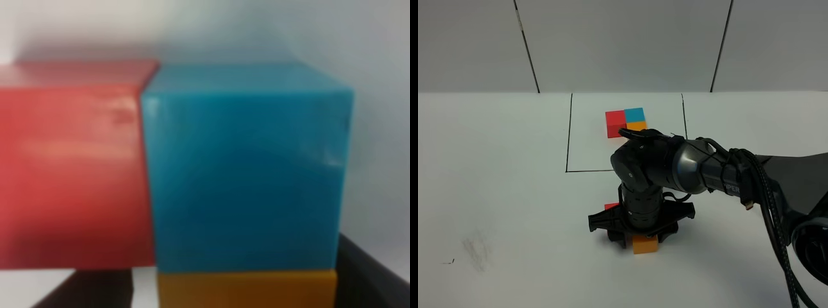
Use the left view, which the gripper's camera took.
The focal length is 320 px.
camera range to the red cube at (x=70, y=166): 2.8 in
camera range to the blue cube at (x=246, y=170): 2.8 in
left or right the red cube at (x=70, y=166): left
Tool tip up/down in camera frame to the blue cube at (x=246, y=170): up
